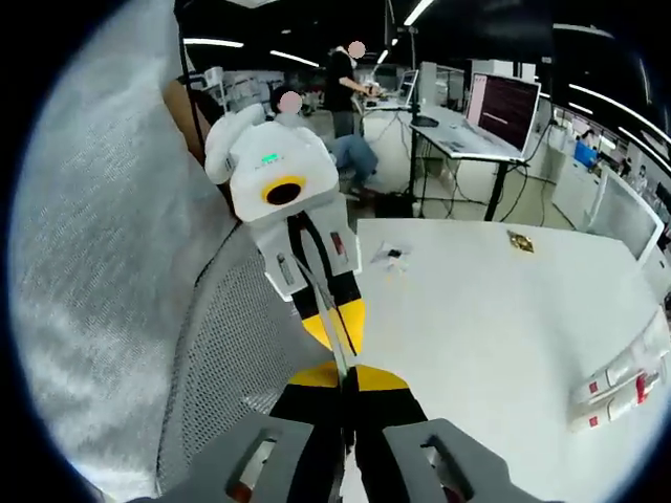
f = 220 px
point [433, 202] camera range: 185.2 cm
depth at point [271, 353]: 19.8 cm
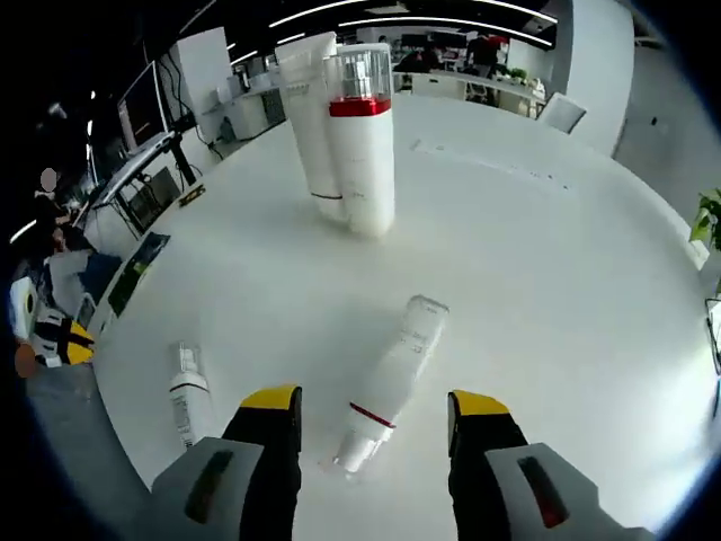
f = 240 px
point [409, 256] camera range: 21.0 cm
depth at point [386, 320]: 17.4 cm
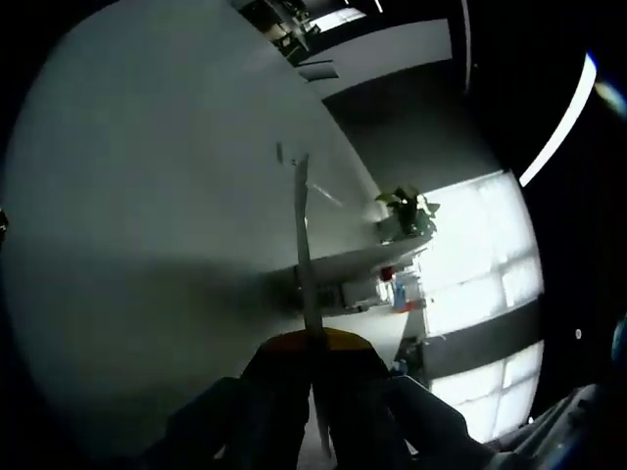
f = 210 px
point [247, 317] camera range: 18.7 cm
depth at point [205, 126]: 19.5 cm
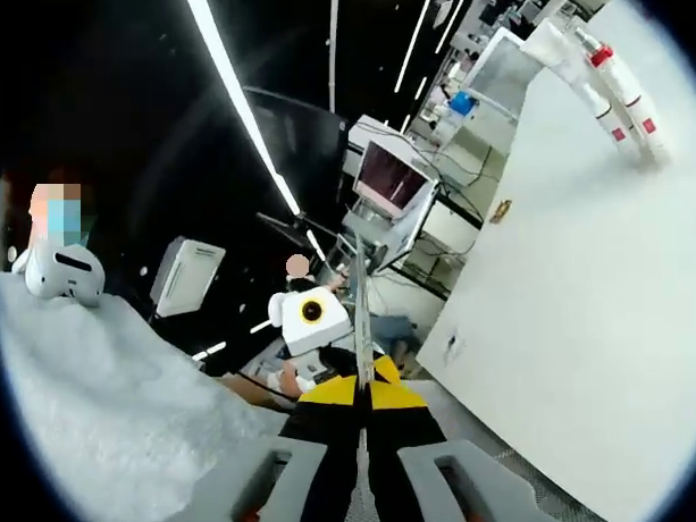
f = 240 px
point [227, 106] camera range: 175.4 cm
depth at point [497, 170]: 242.9 cm
